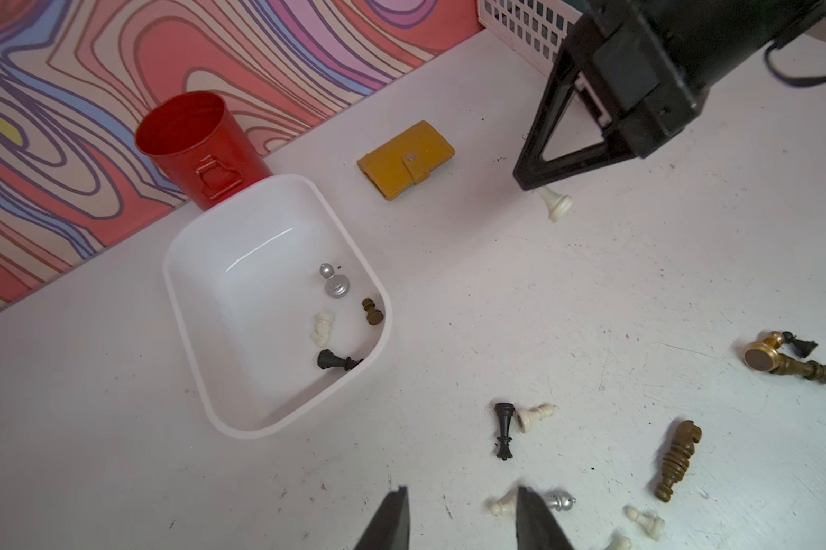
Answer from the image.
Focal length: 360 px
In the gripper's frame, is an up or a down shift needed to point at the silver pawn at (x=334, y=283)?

Move down.

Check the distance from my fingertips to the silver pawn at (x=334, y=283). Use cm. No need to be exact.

32 cm from the fingertips.

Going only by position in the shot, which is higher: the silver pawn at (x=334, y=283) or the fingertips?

In the shot, the silver pawn at (x=334, y=283) appears higher than the fingertips.

